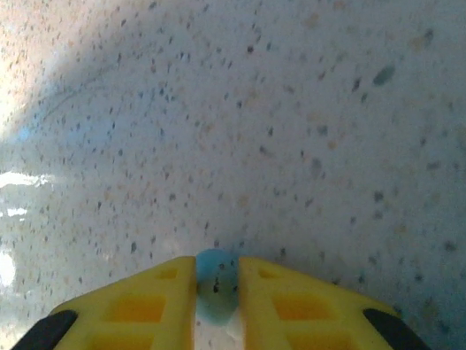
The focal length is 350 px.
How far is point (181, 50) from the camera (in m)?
0.129
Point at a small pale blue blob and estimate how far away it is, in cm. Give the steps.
Position in the image: (217, 265)
Edge pixels: (217, 249), (217, 324)
Size in the image = 324 − 249 = 75 px
Physical size ≈ 2.1 cm
Depth = focal length × physical size ÷ size in the image = 350 × 2.1 ÷ 75 = 9.8 cm
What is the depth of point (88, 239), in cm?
15.4
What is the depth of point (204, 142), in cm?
11.8
